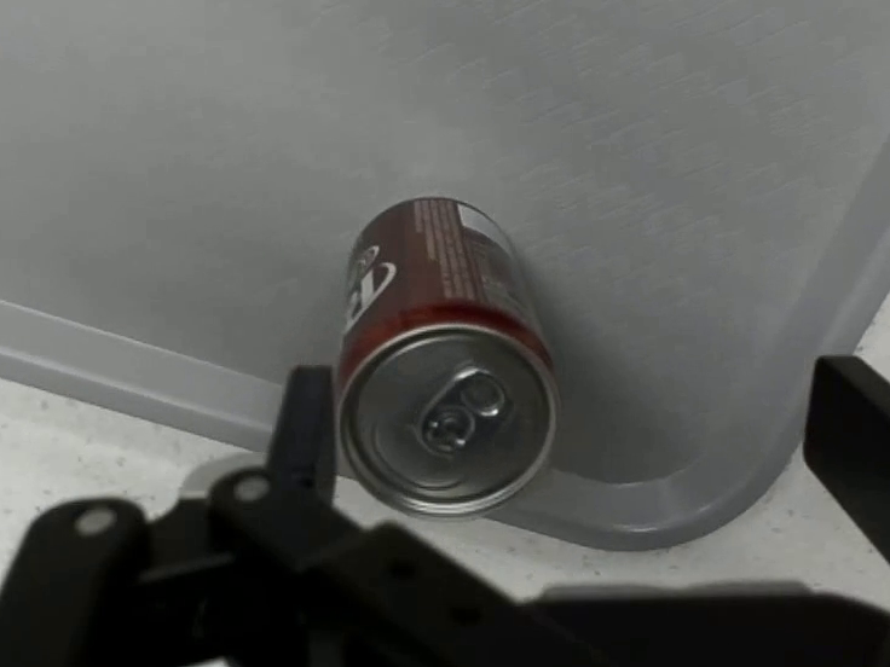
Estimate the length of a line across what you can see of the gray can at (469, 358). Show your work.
Real size ≈ 5.0 cm
Edges: (340, 358), (549, 358)
Size in pixels = 549 − 340 = 209 px
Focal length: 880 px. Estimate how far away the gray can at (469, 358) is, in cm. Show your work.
Depth = focal length × real size ÷ size in pixels = 880 × 5.0 ÷ 209 = 21.1 cm
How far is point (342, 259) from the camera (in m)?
0.31
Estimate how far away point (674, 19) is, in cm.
27.9
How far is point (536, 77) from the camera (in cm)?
28.5
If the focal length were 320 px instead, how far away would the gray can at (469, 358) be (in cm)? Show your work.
Depth = focal length × real size ÷ size in pixels = 320 × 5.0 ÷ 209 = 7.7 cm
